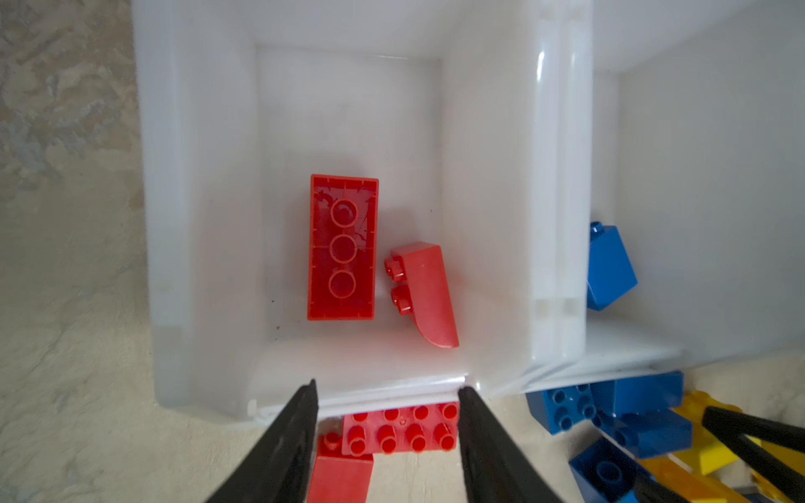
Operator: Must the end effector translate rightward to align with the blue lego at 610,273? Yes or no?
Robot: Yes.
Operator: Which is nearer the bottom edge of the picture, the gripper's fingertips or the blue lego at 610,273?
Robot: The gripper's fingertips.
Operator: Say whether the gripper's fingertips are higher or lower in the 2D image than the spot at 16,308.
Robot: Lower.
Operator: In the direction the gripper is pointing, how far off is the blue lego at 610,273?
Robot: 81 mm.
